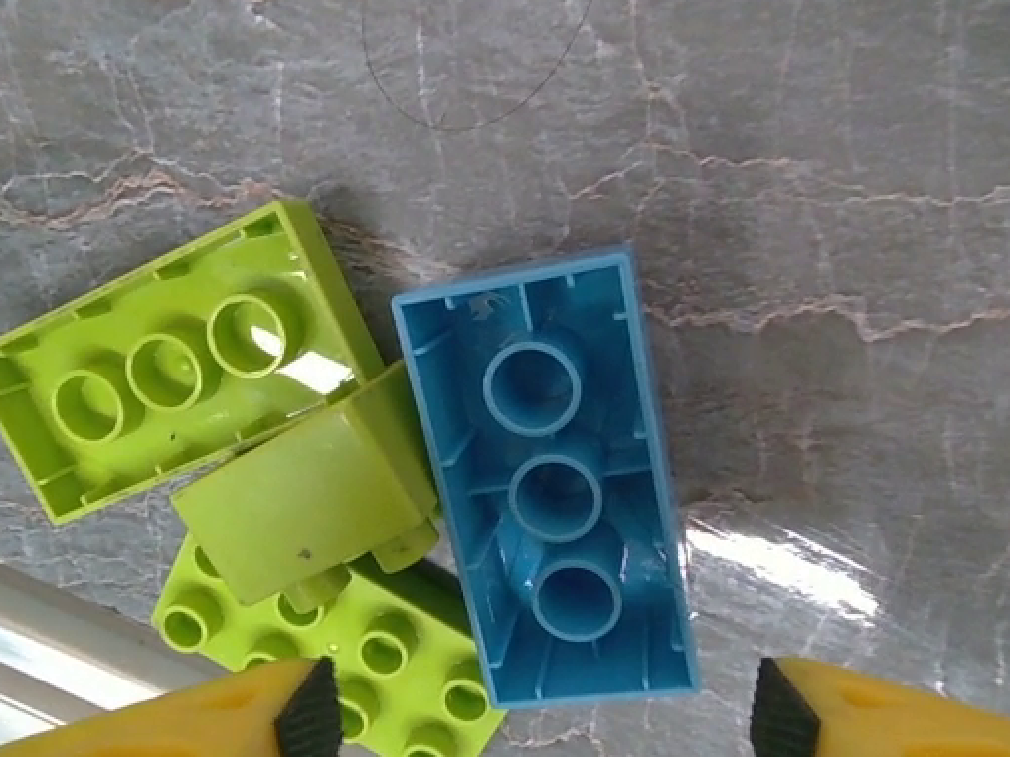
wondering how long the blue brick is
(Unit: cm) -> 6.3 cm
What width must the gripper clear to close on the blue brick (cm)? -> 3.1 cm
What's the depth to the blue brick (cm)? -> 10.9 cm
For the log: distance between the blue brick at (527,358) and the lime green lego at (197,356) (cm)? -> 5.3 cm
